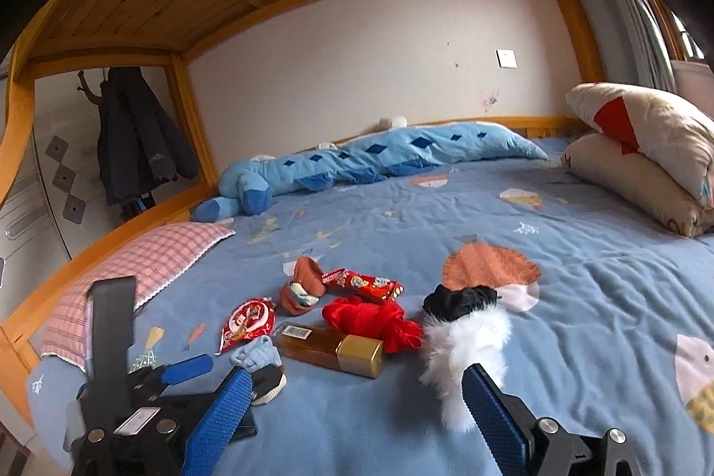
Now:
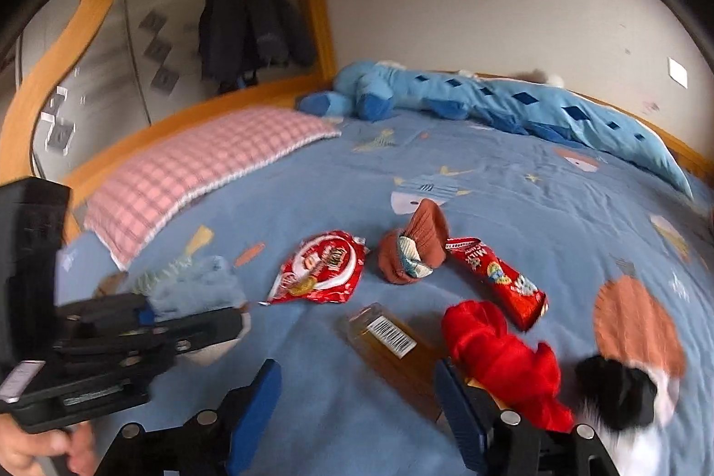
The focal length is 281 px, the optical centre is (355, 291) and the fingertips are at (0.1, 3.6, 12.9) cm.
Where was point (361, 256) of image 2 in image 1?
[271, 307]
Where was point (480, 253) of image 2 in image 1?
[344, 275]
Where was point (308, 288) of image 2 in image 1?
[242, 333]
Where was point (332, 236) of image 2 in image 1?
[249, 302]
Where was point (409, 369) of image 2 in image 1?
[313, 344]
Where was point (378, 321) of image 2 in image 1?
[287, 328]
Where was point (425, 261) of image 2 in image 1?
[311, 293]
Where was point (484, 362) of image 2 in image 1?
[351, 320]
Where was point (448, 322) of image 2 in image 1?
[326, 312]
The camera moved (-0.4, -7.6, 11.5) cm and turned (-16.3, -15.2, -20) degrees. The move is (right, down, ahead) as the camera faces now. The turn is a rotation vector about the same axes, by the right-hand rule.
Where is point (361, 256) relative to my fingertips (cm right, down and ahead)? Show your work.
In image 1: (271, 307)
Lens distortion: small
Without the rotation = (271, 307) rotated by (16.3, 15.2, 20) degrees = (359, 211)
Parallax in y = 211 - 256 = -45 px
Pixels from centre = 211 - 291 = -80 px
Depth = (focal length · move down - pixels from centre · move ahead) / parallax = (281 · (-7.6) - (-80) · 11.5) / (-45) = (-2135.6 - (-920)) / (-45) = -1215.6 / (-45) = 27.0 cm
Right of the camera = (x - centre x) · depth / focal length = (361 - 355) · 27.0 / 281 = 0.6 cm
Down from the camera = (y - centre y) · depth / focal length = (256 - 291) · 27.0 / 281 = -3.4 cm
From the fingertips = (right, down, depth) - fingertips = (0.6, -3.4, 27.0) - (0.1, 3.6, 12.9) = (0.5, -7.0, 14.1) cm
Between the fingers? no
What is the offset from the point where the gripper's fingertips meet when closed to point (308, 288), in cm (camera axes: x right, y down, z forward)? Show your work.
In image 1: (242, 333)
Lens distortion: small
Without the rotation = (242, 333) rotated by (16.3, 15.2, 20) degrees = (327, 227)
Parallax in y = 227 - 288 = -61 px
Pixels from centre = 227 - 291 = -64 px
Depth = (focal length · move down - pixels from centre · move ahead) / parallax = (281 · (-7.6) - (-64) · 11.5) / (-61) = (-2135.6 - (-736)) / (-61) = -1399.6 / (-61) = 22.9 cm
Right of the camera = (x - centre x) · depth / focal length = (308 - 355) · 22.9 / 281 = -3.8 cm
Down from the camera = (y - centre y) · depth / focal length = (288 - 291) · 22.9 / 281 = -0.2 cm
From the fingertips = (right, down, depth) - fingertips = (-3.8, -0.2, 22.9) - (0.1, 3.6, 12.9) = (-3.9, -3.8, 10.0) cm
Between the fingers? no
